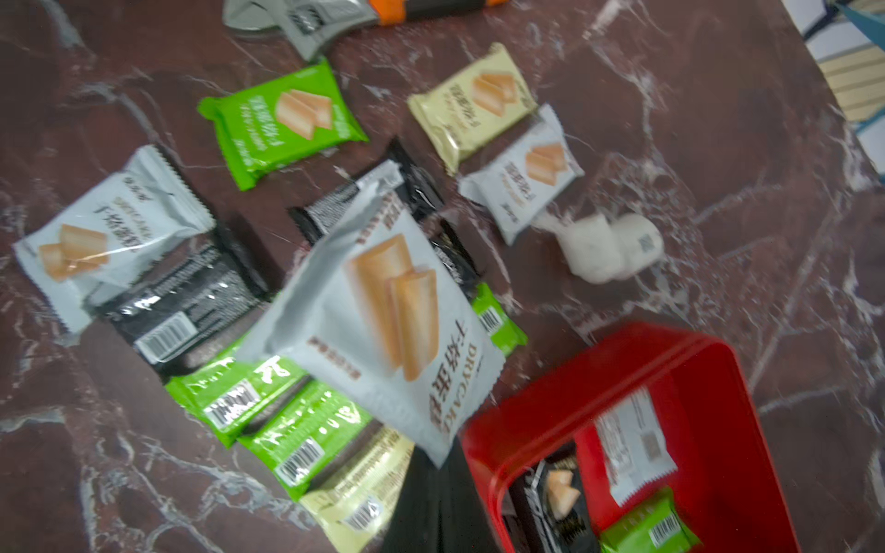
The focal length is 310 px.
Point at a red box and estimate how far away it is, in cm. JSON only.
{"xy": [723, 482], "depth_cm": 25.2}
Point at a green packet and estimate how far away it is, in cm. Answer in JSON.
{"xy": [287, 118], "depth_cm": 18.7}
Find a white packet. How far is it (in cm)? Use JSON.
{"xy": [84, 258], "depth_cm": 16.5}
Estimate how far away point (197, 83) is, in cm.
18.9
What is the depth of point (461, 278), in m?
0.21
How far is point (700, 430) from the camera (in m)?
0.26
